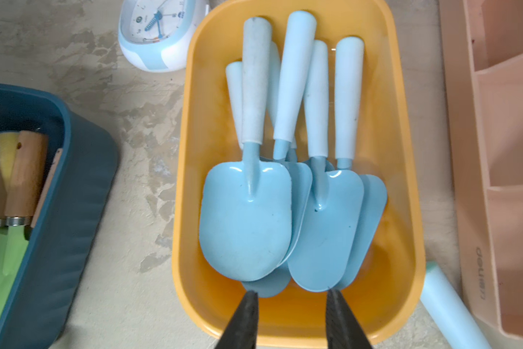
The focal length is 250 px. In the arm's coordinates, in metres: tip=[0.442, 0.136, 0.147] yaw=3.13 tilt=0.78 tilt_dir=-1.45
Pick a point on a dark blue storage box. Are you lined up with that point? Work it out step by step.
Dark blue storage box: at (35, 313)
Where the gripper would land if it went straight down: (307, 285)
Gap right in the image ≈ -0.233 m
Gap up in the image ≈ -0.028 m
Image right, in the arm's axes = (cos(yaw), sin(yaw)) = (cos(3.13), sin(3.13)) = (-1.000, 0.012)
Image up, in the arm's axes = (-sin(yaw), cos(yaw)) = (-0.012, -1.000)
Move = gap right × image right + gap up × image up = -0.233 × (-1.000, 0.012) + (-0.028) × (-0.012, -1.000) = (0.233, 0.025) m
New position = tip + move = (0.442, 0.136) + (0.233, 0.025) = (0.675, 0.161) m
Distance to move = √(0.233² + 0.025²) = 0.234 m
Lined up (within 0.02 m)? 0.234 ≥ 0.02, so no
